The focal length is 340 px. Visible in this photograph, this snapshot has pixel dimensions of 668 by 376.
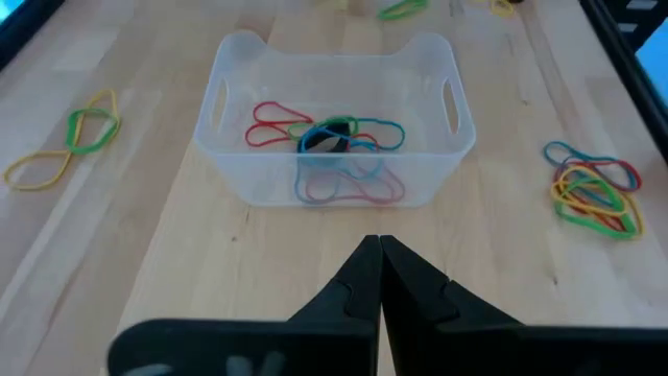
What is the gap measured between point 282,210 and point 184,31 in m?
0.292

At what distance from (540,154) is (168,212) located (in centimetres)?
34.8

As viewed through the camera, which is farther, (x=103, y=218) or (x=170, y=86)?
(x=170, y=86)

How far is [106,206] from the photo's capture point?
28.8 cm

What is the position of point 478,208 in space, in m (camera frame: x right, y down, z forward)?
(0.123, 0.014, 0.294)

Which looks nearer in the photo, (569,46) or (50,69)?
(50,69)

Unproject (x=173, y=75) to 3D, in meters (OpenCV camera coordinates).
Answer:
(-0.184, -0.131, 0.378)

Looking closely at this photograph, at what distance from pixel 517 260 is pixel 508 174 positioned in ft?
0.279

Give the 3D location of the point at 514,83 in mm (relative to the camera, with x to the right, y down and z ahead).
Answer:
(202, -124, 383)

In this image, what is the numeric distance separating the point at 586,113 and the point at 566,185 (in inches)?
4.45

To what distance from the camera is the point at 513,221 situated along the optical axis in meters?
0.288

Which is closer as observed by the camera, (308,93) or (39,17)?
(308,93)

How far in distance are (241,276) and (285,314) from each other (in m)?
0.046

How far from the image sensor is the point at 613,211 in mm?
291

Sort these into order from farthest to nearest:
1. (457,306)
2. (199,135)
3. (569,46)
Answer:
(569,46) > (199,135) > (457,306)

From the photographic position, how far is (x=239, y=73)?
32.6 cm

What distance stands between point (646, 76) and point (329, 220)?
407mm

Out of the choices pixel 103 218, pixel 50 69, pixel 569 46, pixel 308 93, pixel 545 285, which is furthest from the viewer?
pixel 569 46

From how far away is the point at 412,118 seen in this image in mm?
348

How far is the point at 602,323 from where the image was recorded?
9.63 inches

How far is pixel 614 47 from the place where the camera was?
1.369 ft

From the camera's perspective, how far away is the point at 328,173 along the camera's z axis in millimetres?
244

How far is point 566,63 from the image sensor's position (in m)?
0.404
